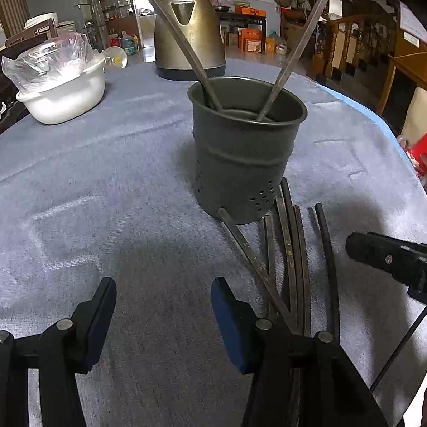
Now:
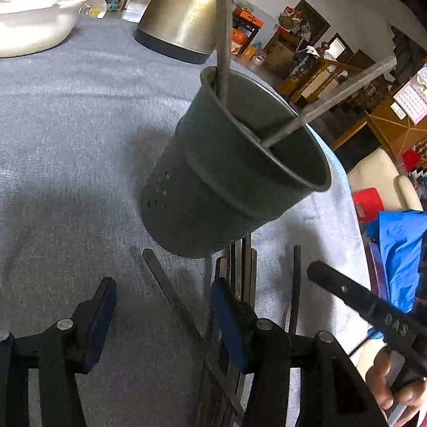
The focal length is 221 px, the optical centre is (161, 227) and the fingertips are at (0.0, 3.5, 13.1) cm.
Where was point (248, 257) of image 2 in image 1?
[291, 212]
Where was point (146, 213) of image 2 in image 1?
[199, 198]
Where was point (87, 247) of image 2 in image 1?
[162, 231]
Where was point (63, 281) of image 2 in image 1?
[148, 257]
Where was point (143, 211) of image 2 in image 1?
[198, 198]
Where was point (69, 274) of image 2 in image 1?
[151, 252]
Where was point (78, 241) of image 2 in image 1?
[154, 229]
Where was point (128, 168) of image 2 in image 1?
[182, 174]
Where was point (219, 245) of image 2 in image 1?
[254, 202]
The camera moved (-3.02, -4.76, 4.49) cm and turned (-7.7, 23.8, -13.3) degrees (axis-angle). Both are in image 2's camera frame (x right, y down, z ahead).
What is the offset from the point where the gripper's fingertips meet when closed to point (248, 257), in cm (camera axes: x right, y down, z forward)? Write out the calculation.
In image 1: (291, 212)
Lens distortion: too large to triangulate
Depth ≈ 17.7 cm
Right of the camera ≈ 7.4 cm
Down from the camera ≈ 2.6 cm
Offset = (right, down, depth) - fingertips = (7.4, 2.6, 17.7) - (0.0, 3.5, 13.1) = (7.4, -0.9, 4.6) cm
Would closing now pinch that exact spot? no
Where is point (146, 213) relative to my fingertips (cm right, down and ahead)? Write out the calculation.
In image 1: (199, 198)
Lens distortion: small
With the camera's turn undone = (199, 198) rotated by (7.7, -23.8, 13.3) degrees = (116, 165)
Shift in y = 165 - 213 = -48 px
Pixels from centre = 165 - 227 = -62 px
Depth = (focal length * move down - pixels from centre * move ahead) / shift = (221 * (-4.76) - (-62) * 4.49) / (-48) = (-1051.96 - (-278.38)) / (-48) = -773.58 / (-48) = 16.1 cm
Right of the camera = (x - centre x) * depth / focal length = (146 - 161) * 16.1 / 221 = -1.1 cm
Down from the camera = (y - centre y) * depth / focal length = (213 - 227) * 16.1 / 221 = -1.0 cm
Offset = (right, down, depth) - fingertips = (-1.1, -1.0, 16.1) - (0.0, 3.5, 13.1) = (-1.1, -4.5, 3.0) cm
Would closing now pinch that exact spot? no
